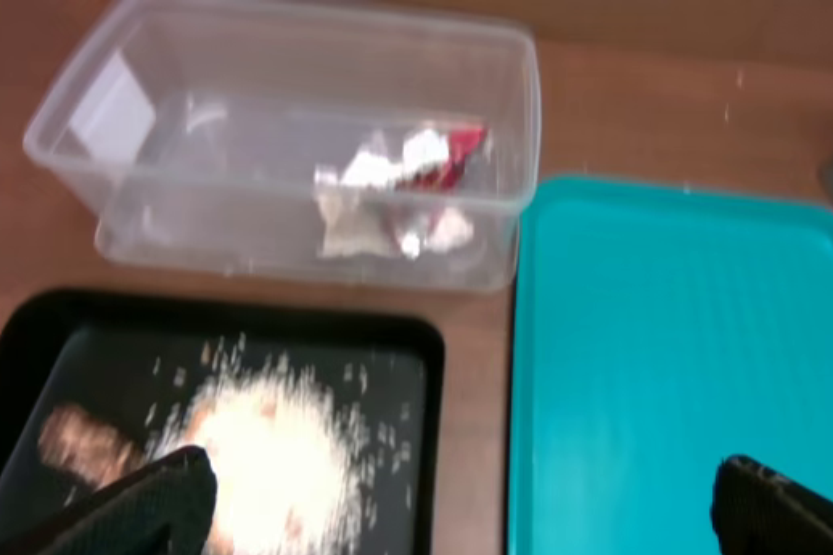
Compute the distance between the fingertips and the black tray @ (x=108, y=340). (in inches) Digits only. 13.9
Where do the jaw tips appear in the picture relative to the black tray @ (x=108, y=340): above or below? below
